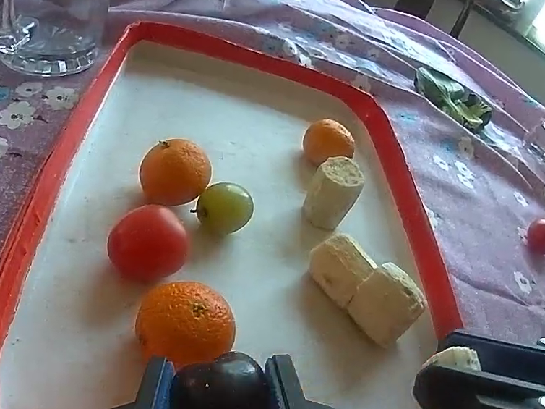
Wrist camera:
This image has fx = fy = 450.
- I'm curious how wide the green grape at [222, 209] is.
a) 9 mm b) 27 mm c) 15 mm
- b) 27 mm
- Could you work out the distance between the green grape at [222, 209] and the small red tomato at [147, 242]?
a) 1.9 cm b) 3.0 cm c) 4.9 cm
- c) 4.9 cm
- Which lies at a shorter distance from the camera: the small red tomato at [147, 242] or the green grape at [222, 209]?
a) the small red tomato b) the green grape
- a) the small red tomato
